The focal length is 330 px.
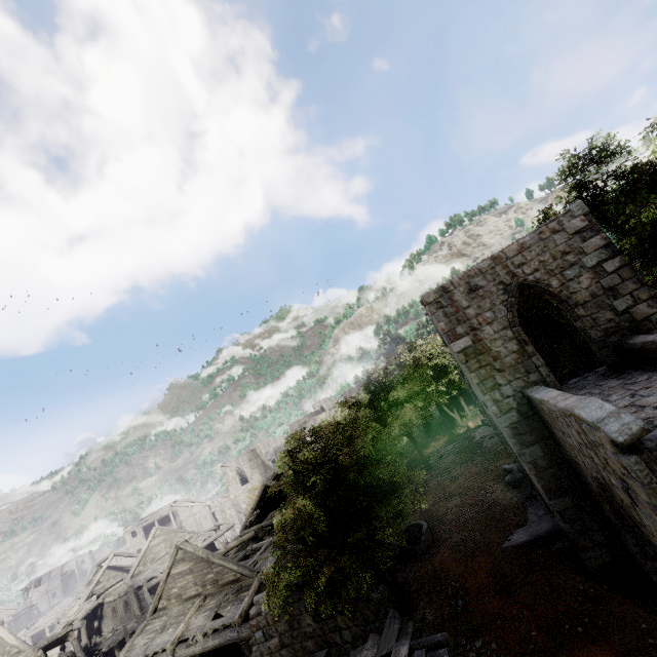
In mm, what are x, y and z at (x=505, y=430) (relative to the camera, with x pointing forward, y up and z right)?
(11156, -3469, 6014)

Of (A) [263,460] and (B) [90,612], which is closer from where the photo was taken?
(B) [90,612]

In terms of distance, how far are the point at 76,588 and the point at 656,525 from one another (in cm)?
10255

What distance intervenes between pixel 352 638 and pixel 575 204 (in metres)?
16.6

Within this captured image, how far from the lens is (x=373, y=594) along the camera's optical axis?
46.6ft

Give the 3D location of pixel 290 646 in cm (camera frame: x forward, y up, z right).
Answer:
(1190, -1151, -139)

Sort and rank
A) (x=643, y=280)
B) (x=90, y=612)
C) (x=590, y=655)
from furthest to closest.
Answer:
(x=90, y=612) > (x=643, y=280) > (x=590, y=655)

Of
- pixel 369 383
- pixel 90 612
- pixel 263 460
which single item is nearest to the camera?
pixel 369 383

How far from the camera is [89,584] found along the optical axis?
39344 mm

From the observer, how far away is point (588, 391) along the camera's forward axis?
983 centimetres

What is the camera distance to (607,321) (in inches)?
415

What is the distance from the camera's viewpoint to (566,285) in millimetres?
11000

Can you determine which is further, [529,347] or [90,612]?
[90,612]

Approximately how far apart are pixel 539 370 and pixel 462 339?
2576mm

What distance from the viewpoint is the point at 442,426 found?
1414 inches

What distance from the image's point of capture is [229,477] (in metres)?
51.0

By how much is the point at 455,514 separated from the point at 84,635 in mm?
36783

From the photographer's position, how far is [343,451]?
38.5ft

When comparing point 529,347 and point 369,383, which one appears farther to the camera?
point 369,383

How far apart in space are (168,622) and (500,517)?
1861 cm

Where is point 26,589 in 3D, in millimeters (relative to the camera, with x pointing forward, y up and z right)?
(68625, -54578, -63156)

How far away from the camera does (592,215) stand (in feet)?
40.3

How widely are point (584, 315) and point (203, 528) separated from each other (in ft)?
209
